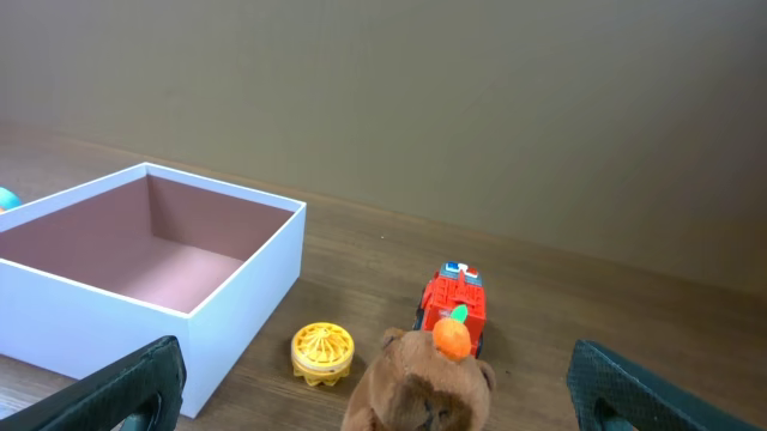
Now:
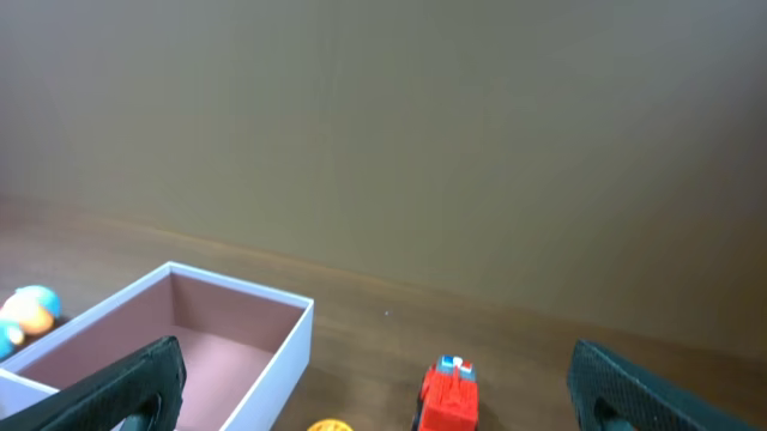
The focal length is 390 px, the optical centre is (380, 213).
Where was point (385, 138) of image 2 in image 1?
[384, 47]
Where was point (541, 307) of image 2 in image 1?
[541, 237]
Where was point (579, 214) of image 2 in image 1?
[588, 136]
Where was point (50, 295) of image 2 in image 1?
[10, 196]
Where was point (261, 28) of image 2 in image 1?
out of view
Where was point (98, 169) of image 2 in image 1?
[65, 83]
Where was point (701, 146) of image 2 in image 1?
[726, 59]
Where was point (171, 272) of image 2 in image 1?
[148, 173]
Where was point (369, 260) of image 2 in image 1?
[363, 187]
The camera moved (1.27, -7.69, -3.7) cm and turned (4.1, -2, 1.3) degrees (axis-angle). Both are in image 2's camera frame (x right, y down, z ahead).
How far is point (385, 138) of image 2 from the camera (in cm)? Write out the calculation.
In image 1: (384, 47)
Lens distortion: small
Without the rotation = (384, 47) rotated by (-4.1, 2, -1.3) degrees = (394, 79)
Shift in y = 79 − 138 = -59 px
Pixels from centre = 79 − 213 = -134 px
Depth = (focal length × move down − pixels from centre × move ahead) / shift = (390 × (-7.69) − (-134) × (-3.7)) / (-59) = (-2999.1 − 495.8) / (-59) = -3494.9 / (-59) = 59.2 cm
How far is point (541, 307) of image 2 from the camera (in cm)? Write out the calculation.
In image 1: (541, 237)
Lens distortion: small
Without the rotation = (541, 237) rotated by (-4.1, 2, -1.3) degrees = (559, 262)
Shift in y = 262 − 307 = -45 px
Pixels from centre = 262 − 213 = 49 px
Depth = (focal length × move down − pixels from centre × move ahead) / shift = (390 × (-7.69) − 49 × (-3.7)) / (-45) = (-2999.1 − (-181.3)) / (-45) = -2817.8 / (-45) = 62.6 cm
